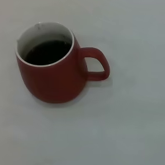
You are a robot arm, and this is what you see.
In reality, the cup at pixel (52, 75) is 10cm wide.
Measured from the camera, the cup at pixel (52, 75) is 52cm away.
